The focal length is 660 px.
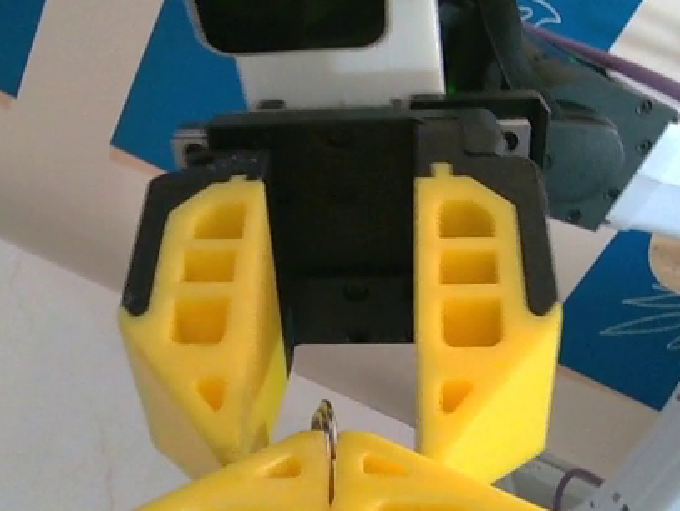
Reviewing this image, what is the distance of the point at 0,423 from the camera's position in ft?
1.717

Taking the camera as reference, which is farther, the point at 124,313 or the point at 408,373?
the point at 408,373

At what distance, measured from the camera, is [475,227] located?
13.6 cm

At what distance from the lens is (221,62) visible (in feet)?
2.193

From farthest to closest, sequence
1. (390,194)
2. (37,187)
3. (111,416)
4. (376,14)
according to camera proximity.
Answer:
(37,187) → (111,416) → (390,194) → (376,14)

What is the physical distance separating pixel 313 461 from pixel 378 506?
0.041ft

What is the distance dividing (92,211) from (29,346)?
203 millimetres

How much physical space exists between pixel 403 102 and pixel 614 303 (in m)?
0.663

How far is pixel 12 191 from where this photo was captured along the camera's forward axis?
0.744 m

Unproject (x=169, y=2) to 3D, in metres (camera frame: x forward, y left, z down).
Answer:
(0.643, 0.172, -0.255)

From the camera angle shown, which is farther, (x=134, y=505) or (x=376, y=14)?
(x=134, y=505)

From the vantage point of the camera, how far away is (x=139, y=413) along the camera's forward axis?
600 millimetres

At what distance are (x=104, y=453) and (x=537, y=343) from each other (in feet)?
1.685

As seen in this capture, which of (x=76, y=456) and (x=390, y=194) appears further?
(x=76, y=456)

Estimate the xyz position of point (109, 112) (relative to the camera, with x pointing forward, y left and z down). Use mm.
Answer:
(698, 250, -155)

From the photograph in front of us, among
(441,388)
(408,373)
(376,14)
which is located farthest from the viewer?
(408,373)

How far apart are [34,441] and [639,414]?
692 mm

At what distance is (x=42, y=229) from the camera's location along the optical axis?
76.4cm

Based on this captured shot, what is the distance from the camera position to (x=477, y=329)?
0.397 feet

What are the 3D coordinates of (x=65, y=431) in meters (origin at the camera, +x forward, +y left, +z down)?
(0.547, 0.228, 0.147)

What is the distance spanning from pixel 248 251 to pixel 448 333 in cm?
4.2

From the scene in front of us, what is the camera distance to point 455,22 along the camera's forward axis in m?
0.228

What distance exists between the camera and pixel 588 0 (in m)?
0.622
